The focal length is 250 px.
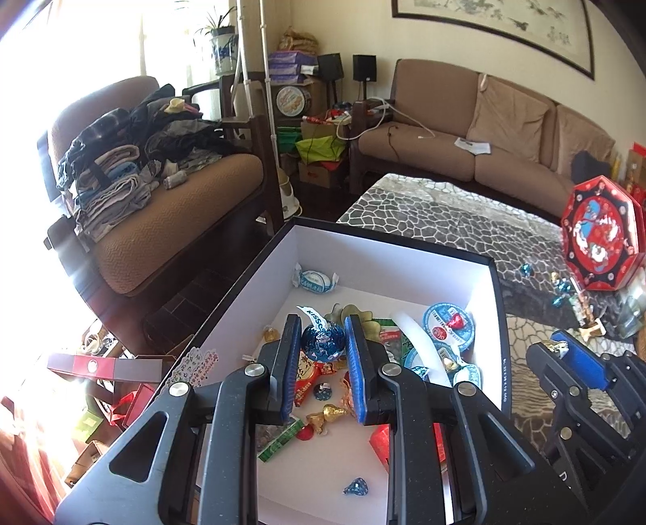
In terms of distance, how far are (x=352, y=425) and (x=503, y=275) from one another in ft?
1.310

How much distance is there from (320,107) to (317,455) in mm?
1983

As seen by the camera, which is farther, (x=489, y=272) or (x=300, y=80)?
(x=300, y=80)

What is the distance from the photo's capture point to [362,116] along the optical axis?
1.153m

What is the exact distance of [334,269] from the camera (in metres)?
0.377

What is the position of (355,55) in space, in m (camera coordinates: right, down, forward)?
(0.251, -1.482, 1.345)

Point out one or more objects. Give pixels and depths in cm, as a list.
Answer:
- sofa [485,133]: 113.8 cm
- blue foil-wrapped chocolate [323,341]: 10.3 cm

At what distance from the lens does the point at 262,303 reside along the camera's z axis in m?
0.306

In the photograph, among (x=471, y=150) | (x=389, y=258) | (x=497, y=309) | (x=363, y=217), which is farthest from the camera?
(x=471, y=150)

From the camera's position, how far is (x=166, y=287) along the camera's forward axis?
640 mm

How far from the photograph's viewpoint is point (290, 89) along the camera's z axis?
1.477 metres

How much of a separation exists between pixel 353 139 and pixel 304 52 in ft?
3.374

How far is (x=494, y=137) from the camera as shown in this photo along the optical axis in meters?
1.109

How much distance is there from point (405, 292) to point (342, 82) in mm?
1915

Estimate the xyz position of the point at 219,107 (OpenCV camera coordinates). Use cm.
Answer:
(-52.3, -77.9, 102.5)

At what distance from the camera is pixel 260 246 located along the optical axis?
3.699 feet

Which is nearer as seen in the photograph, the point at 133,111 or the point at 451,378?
the point at 451,378

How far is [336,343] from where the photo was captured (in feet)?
0.343
